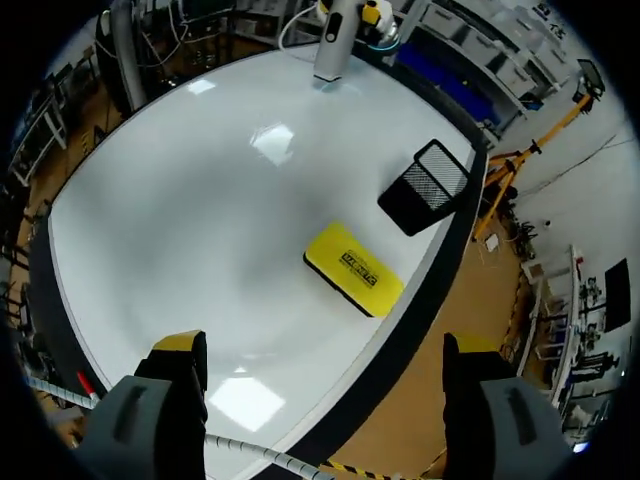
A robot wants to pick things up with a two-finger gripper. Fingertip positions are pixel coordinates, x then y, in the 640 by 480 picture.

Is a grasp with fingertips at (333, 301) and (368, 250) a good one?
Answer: Yes

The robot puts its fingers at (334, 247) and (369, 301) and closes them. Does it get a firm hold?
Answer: No

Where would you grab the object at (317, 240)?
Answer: [[322, 298], [370, 247]]

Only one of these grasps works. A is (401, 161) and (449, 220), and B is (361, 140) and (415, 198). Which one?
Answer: A

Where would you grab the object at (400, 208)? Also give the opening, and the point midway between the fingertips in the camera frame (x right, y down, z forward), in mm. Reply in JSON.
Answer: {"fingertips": [[406, 158], [455, 214]], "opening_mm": 90, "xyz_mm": [127, -70, 222]}

